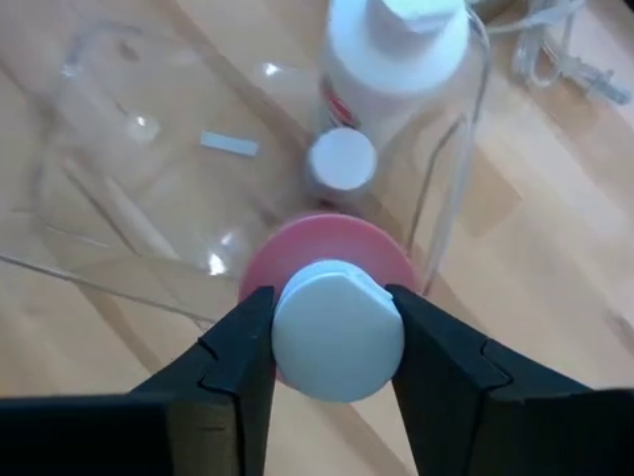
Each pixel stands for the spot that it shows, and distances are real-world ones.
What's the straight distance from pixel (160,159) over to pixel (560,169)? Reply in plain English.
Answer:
approx 26.9 cm
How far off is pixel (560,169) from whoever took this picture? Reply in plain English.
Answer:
Approximately 29.6 cm.
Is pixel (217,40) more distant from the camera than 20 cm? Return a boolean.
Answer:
true
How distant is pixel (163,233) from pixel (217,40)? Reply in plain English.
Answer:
Looks like 13.4 cm.
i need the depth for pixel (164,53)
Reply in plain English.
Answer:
The camera is 28.2 cm from pixel (164,53).
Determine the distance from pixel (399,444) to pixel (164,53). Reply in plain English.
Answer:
I get 30.5 cm.
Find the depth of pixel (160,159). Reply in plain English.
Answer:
Somewhere near 28.2 cm.
